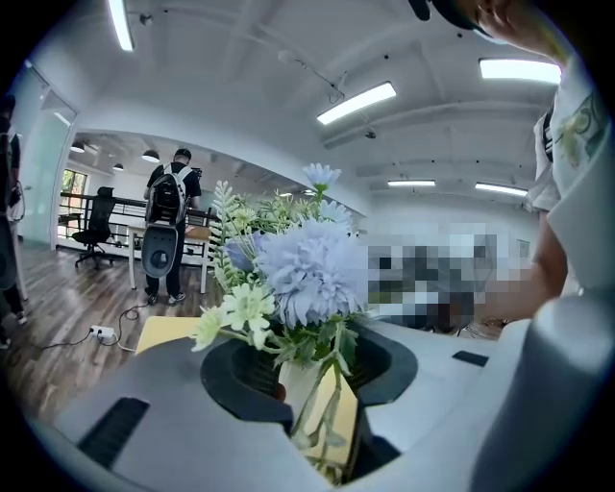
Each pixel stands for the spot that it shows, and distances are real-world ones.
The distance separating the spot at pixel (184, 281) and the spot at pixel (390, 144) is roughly 5.230 meters.
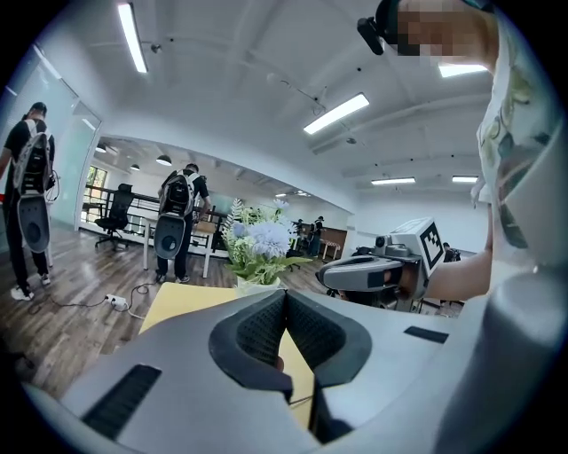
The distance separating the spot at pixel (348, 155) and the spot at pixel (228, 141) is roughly 3.582 meters.
